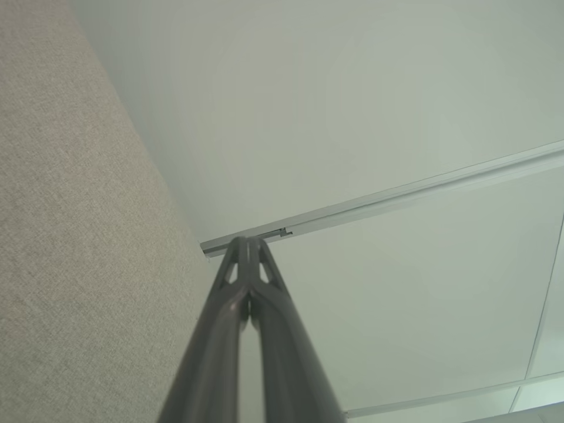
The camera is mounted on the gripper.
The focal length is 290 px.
the light rail at pixel (436, 185) or the spot at pixel (453, 30) nearer to camera
Of the light rail at pixel (436, 185) and the spot at pixel (453, 30), the shallower in depth is the spot at pixel (453, 30).

Give the depth of the pale wall at pixel (347, 89) relative to the camera. A rough figure will do.
Looking through the camera, the pale wall at pixel (347, 89) is about 66 cm away.

Please report the distance between the lens and the spot at pixel (433, 288). A rough figure will do.
The camera sees the spot at pixel (433, 288) at a depth of 97 cm.

Work out how far the spot at pixel (343, 50) is from the camera's viewpoint. A rough figure will do.
From where the picture was taken, the spot at pixel (343, 50) is about 62 cm away.

How far back from the lens is the spot at pixel (69, 38)? A rough figure will do.
The camera sees the spot at pixel (69, 38) at a depth of 29 cm.

From where the camera stands, is the spot at pixel (201, 32) or the spot at pixel (549, 295) closer?
Between the spot at pixel (201, 32) and the spot at pixel (549, 295), the one closer to the camera is the spot at pixel (201, 32).

Please tell me the depth of the spot at pixel (531, 318) as seen from the camera. A rough figure will do.
The camera sees the spot at pixel (531, 318) at a depth of 108 cm.

